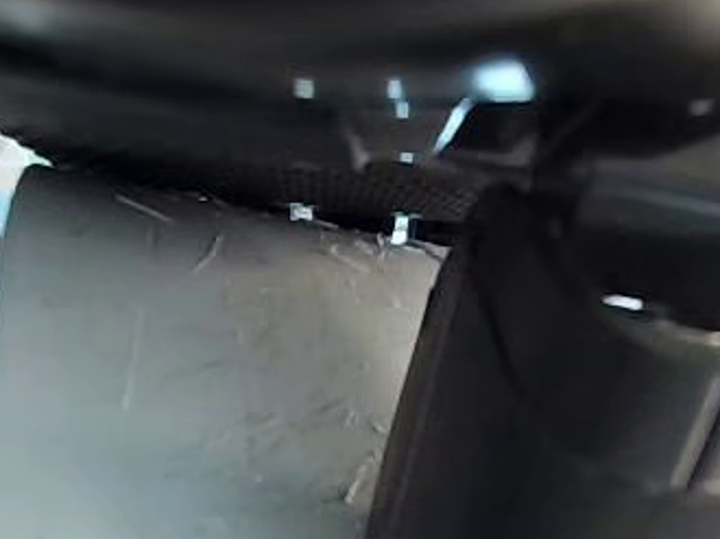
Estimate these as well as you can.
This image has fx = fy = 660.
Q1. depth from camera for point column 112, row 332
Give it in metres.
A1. The camera is 0.122m from point column 112, row 332.

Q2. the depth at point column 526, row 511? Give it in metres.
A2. It's about 0.058m away.

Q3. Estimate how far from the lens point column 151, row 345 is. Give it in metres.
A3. Looks like 0.122m.

